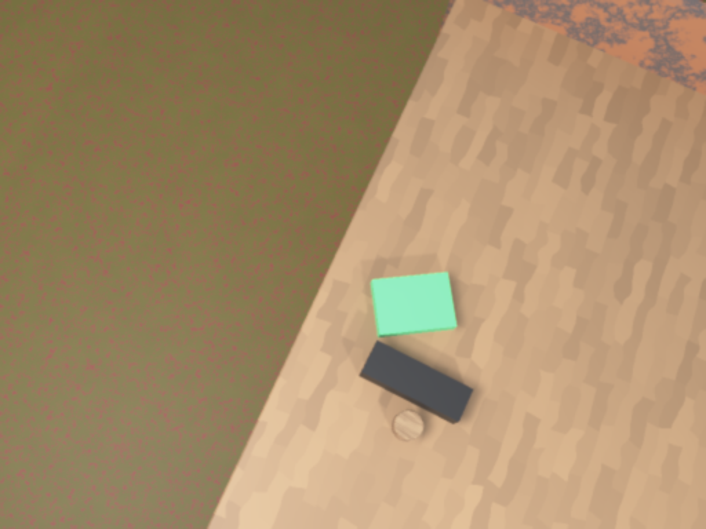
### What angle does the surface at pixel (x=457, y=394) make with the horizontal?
Around 0°.

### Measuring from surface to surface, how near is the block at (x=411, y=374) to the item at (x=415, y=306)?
Around 10 millimeters.

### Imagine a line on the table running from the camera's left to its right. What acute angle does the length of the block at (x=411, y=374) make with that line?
Around 27°.

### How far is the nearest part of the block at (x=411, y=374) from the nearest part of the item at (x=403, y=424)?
Around 11 millimeters.

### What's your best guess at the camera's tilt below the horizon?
Around 73°.

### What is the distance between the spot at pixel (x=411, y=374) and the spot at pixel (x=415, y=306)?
Around 86 millimeters.

